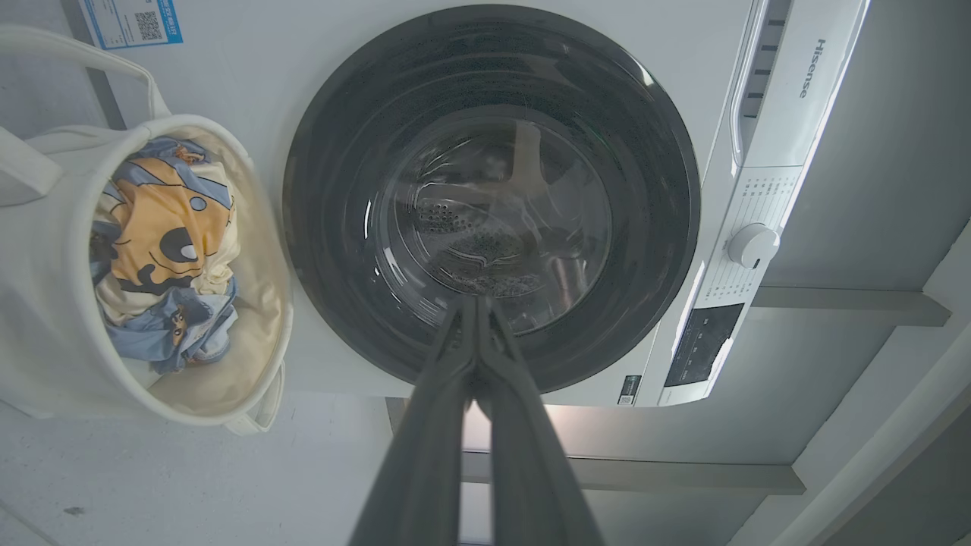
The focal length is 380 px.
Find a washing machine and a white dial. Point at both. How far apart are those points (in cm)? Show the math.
Washing machine: at (541, 154), depth ≈ 44.7 cm
White dial: at (753, 245), depth ≈ 50.1 cm
Gap in the image plane ≈ 31.7 cm
Depth gap = 50.1 - 44.7 = 5.4 cm
Straight-line distance = √(gap in the image plane² + depth gap²) = √(31.7² + 5.4²) = 32.2 cm
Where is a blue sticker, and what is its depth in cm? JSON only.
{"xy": [133, 23], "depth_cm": 37.4}
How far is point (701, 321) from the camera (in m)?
0.582
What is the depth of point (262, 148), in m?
0.432
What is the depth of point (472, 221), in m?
0.507
